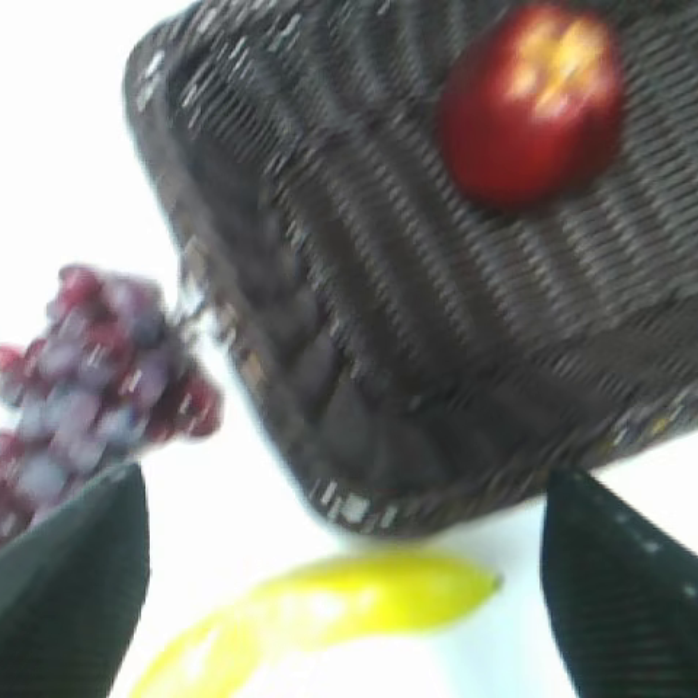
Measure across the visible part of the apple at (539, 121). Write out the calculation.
True size: about 6.9 cm
Opposite edges: (496, 31), (569, 183)
Size in pixels = sqrt((569 - 496)^2 + (183 - 31)^2) = 169 px
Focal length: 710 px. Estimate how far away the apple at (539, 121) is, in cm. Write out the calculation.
Distance from the camera = focal length * true size / size in pixels = 710 * 6.9 / 169 = 29.0 cm
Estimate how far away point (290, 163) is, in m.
0.31
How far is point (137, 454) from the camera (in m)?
0.31
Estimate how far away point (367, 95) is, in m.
0.31
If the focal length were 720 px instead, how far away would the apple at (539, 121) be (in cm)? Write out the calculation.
Distance from the camera = focal length * true size / size in pixels = 720 * 6.9 / 169 = 29.4 cm
